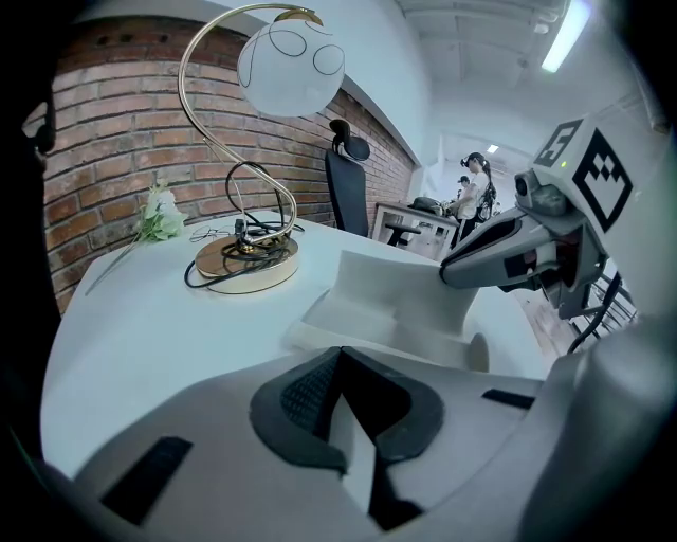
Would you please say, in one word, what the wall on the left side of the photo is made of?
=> Brick
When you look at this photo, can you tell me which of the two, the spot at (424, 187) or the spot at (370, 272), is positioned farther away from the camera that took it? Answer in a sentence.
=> Of the spot at (424, 187) and the spot at (370, 272), the more remote from the camera is the spot at (424, 187).
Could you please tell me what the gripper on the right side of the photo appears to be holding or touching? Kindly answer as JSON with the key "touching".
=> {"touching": "a white, curved, open-looking object"}
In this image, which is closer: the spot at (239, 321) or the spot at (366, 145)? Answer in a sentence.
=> Of the spot at (239, 321) and the spot at (366, 145), the shallower in depth is the spot at (239, 321).
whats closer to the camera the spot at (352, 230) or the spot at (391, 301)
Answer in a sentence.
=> Between the spot at (352, 230) and the spot at (391, 301), the one more in the foreground is the spot at (391, 301).
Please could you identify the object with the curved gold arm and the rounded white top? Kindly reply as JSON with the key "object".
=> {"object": "lamp"}
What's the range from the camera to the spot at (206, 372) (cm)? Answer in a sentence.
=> The photo places the spot at (206, 372) at a depth of 8.5 centimeters.
